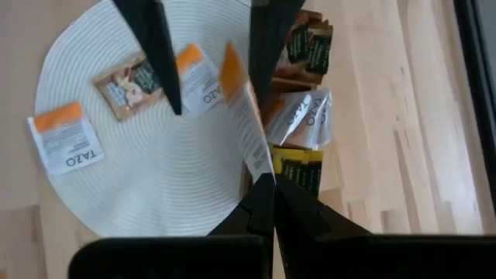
If the robot picked up the white packet seen at (198, 72), it would carry it to the orange-and-white packet seen at (66, 139) by moving it to the left in the frame.
In this shot, the vertical image direction of the white packet seen at (198, 72) with respect to the orange-and-white packet seen at (66, 139) is up.
Toward the brownish packet seen at (128, 85), the orange-and-white packet seen at (66, 139) must move in the image in this vertical direction: up.
With the camera unmoved, the horizontal direction the brownish packet seen at (128, 85) must move in to be centred is right.
